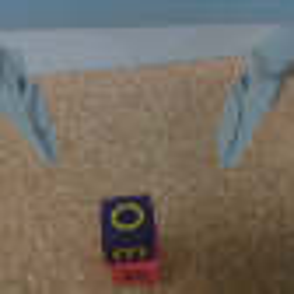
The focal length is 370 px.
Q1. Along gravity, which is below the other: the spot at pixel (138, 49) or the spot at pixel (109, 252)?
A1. the spot at pixel (138, 49)

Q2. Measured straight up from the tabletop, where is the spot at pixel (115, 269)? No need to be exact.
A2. around 0.03 m

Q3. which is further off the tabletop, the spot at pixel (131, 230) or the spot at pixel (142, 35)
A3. the spot at pixel (131, 230)

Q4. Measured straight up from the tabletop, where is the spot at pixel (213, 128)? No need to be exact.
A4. around 0.00 m

